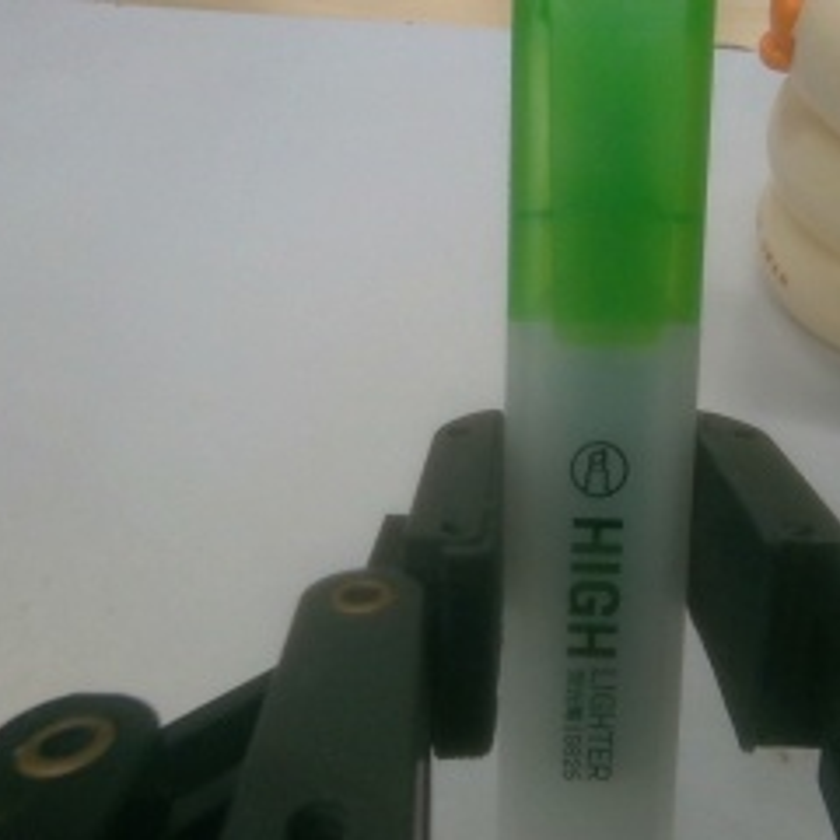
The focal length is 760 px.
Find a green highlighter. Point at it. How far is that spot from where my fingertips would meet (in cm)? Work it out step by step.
Where the fingertips would meet: pixel (583, 478), depth ≈ 11.2 cm
Green highlighter: pixel (610, 96), depth ≈ 7.9 cm
Ahead = object depth - fingertip depth = 7.9 - 11.2 = -3.3 cm
Right of the fingertips ≈ 0.0 cm
Down from the fingertips ≈ -4.2 cm
Straight-line distance = sqrt(ahead^2 + right^2 + down^2) = sqrt((-3.3)^2 + 0.0^2 + (-4.2)^2) = 5.3 cm
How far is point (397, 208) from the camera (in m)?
0.294
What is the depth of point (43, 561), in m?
0.224
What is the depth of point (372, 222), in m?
0.290
